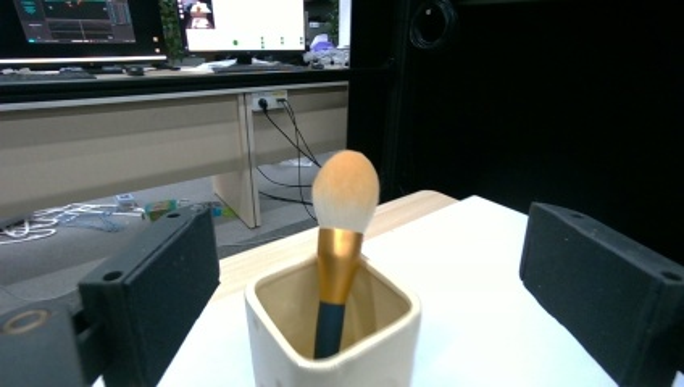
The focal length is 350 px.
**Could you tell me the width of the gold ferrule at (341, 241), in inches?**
Somewhere near 1.0 inches.

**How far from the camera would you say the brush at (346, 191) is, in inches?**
It's about 8.7 inches away.

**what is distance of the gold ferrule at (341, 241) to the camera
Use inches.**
It's about 8.7 inches away.

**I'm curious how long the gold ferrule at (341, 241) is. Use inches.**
Probably 1.8 inches.

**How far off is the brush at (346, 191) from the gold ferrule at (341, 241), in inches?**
Estimated: 1.2 inches.

